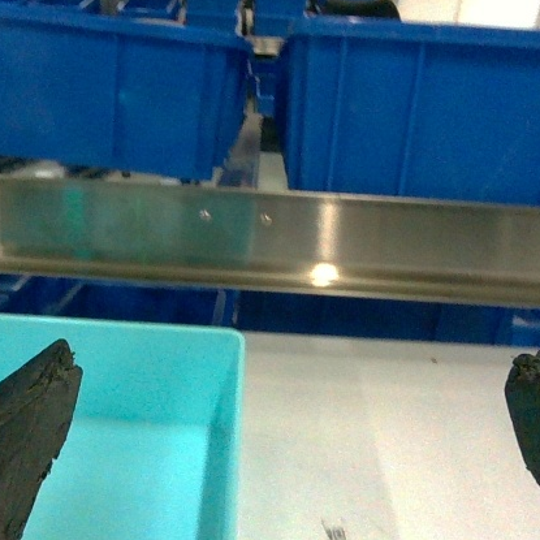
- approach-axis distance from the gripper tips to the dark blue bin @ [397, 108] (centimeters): 38.9
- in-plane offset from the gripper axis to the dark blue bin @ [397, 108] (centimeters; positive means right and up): +12.3, -6.2
